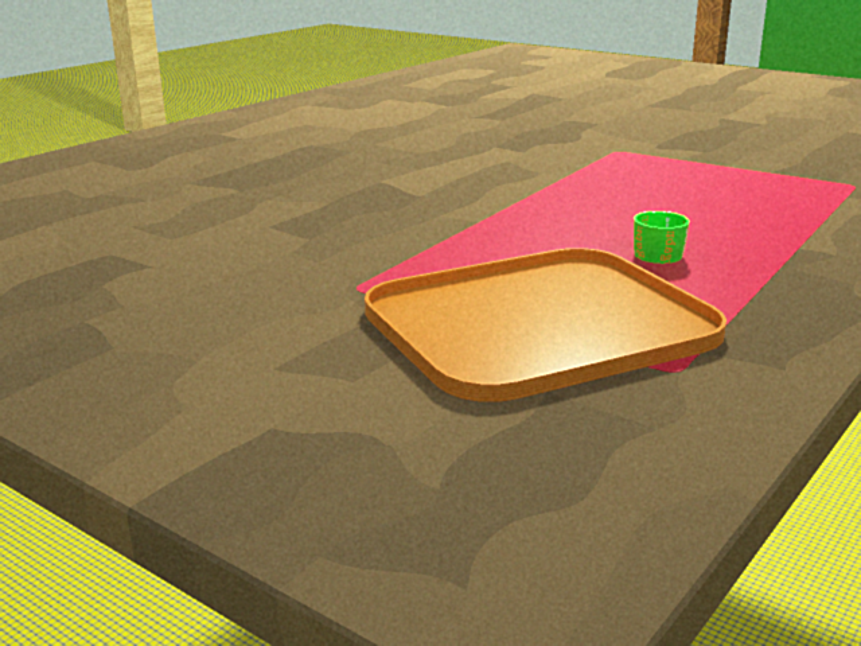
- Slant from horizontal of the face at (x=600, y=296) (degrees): 0
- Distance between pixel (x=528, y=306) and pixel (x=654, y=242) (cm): 12.0
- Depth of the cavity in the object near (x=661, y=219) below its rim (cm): 2.2
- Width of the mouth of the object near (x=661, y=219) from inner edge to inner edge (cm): 3.4
